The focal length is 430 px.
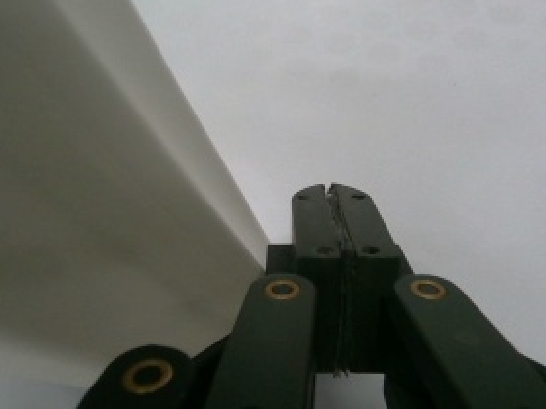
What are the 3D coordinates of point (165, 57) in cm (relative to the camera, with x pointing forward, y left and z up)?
(17.5, 4.4, 6.0)

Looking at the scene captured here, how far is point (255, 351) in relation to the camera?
0.189ft

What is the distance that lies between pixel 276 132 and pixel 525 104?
3.17 inches

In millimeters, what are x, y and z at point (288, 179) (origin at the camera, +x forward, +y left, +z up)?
(136, -5, 8)

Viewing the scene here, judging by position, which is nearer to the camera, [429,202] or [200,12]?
[429,202]

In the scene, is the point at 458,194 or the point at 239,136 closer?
the point at 458,194

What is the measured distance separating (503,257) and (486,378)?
0.229ft

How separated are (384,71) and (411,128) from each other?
27mm

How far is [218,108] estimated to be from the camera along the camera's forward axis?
0.156 metres

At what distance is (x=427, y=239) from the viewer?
0.117m

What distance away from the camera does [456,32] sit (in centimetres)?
15.0

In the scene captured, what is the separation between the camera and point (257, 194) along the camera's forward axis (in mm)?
135

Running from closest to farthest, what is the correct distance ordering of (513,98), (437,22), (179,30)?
1. (513,98)
2. (437,22)
3. (179,30)

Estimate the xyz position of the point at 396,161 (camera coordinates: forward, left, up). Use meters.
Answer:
(0.131, -0.038, 0.013)

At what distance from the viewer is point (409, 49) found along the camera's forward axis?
15.0cm

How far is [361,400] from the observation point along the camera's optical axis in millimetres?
86

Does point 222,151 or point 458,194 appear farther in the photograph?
point 222,151

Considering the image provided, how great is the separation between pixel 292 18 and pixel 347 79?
0.136 ft

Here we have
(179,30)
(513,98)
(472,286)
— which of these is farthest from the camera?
(179,30)

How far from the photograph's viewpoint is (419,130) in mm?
134

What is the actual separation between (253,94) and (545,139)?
0.318 ft

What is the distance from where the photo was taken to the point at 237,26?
0.574 ft

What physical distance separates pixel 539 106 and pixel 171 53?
137mm
